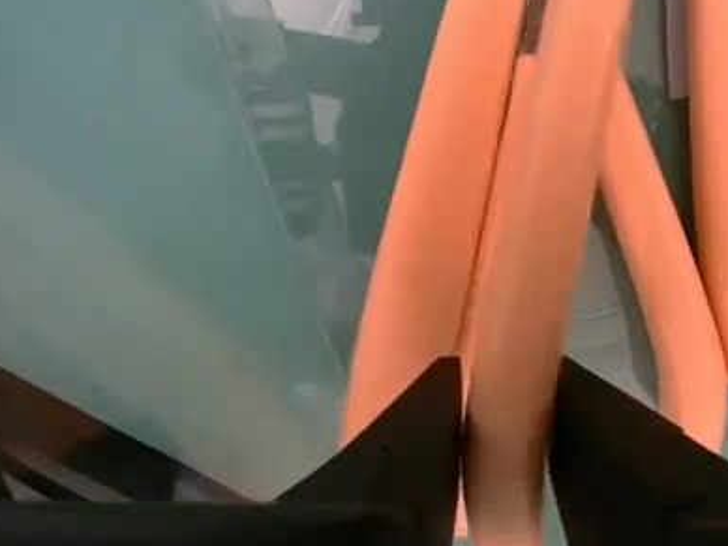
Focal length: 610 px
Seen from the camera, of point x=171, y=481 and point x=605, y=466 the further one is point x=171, y=481.
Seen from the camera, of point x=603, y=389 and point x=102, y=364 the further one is point x=102, y=364.
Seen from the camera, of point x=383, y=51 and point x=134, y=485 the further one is point x=134, y=485.
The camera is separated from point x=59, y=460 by 161 mm.
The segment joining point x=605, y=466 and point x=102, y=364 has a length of 127 mm.
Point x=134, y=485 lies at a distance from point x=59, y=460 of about 19 mm.
